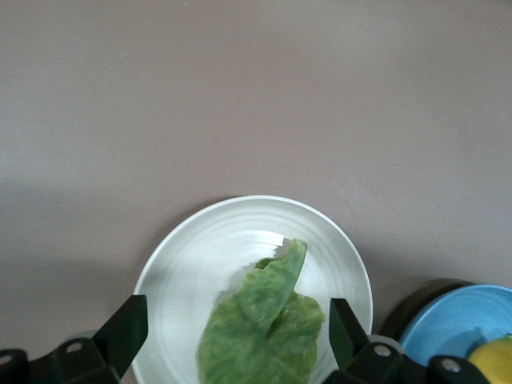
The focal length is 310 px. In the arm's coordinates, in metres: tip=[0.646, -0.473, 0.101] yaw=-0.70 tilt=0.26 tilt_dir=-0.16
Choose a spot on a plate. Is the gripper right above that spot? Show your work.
Plate: pixel (203, 259)
Spot straight below the gripper: (220, 275)
Error right in the picture ≈ -0.014 m
Error up in the picture ≈ 0.014 m
Picture right, in the arm's axes = (cos(yaw), sin(yaw)) = (cos(-0.70), sin(-0.70)) = (0.765, -0.644)
Picture up, in the arm's axes = (-sin(yaw), cos(yaw)) = (0.644, 0.765)
Move = error right × picture right + error up × picture up = -0.014 × (0.765, -0.644) + 0.014 × (0.644, 0.765) = (-0.002, 0.020) m
New position = tip + move = (0.646, -0.473) + (-0.002, 0.020) = (0.644, -0.453) m
Distance to move = √((-0.002)² + 0.020²) = 0.02010 m
Lined up (within 0.02 m)? 0.02010 ≥ 0.02, so no
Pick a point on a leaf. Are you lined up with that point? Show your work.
Leaf: pixel (260, 335)
Spot straight below the gripper: (220, 275)
Error right in the picture ≈ 0.031 m
Error up in the picture ≈ -0.049 m
Picture right, in the arm's axes = (cos(yaw), sin(yaw)) = (cos(-0.70), sin(-0.70)) = (0.765, -0.644)
Picture up, in the arm's axes = (-sin(yaw), cos(yaw)) = (0.644, 0.765)
Move = error right × picture right + error up × picture up = 0.031 × (0.765, -0.644) + (-0.049) × (0.644, 0.765) = (-0.008, -0.057) m
New position = tip + move = (0.646, -0.473) + (-0.008, -0.057) = (0.638, -0.530) m
Distance to move = √((-0.008)² + (-0.057)²) = 0.058 m
Lined up (within 0.02 m)? 0.058 ≥ 0.02, so no
